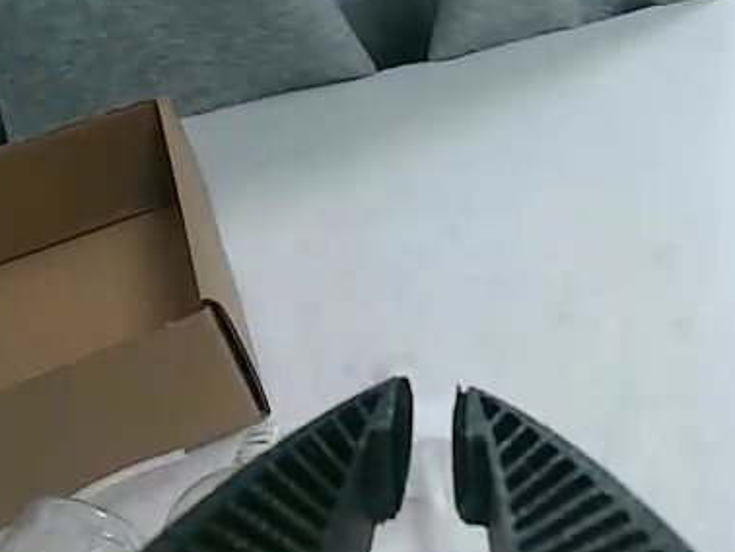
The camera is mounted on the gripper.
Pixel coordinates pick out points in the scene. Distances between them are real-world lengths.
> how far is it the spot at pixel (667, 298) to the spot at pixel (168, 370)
Somewhere around 0.182 m.
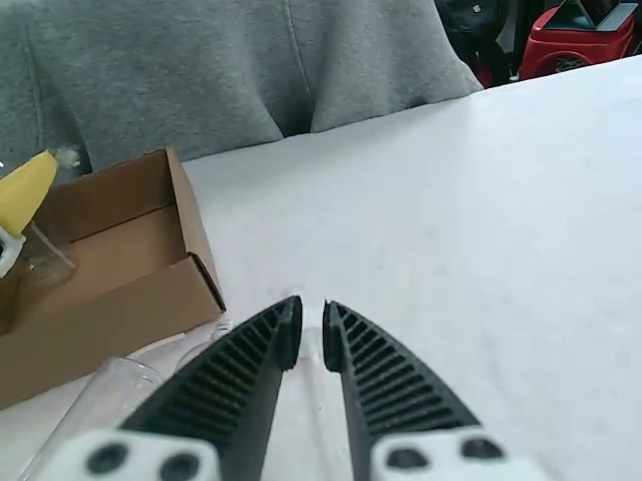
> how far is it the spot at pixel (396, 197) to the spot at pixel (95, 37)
Somewhere around 0.325 m.
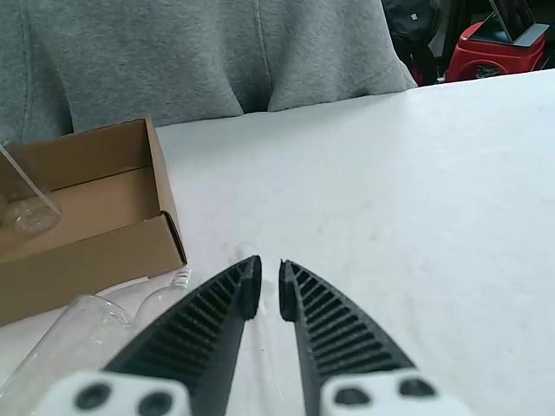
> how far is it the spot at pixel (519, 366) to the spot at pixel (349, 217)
Somewhere around 0.164 m.
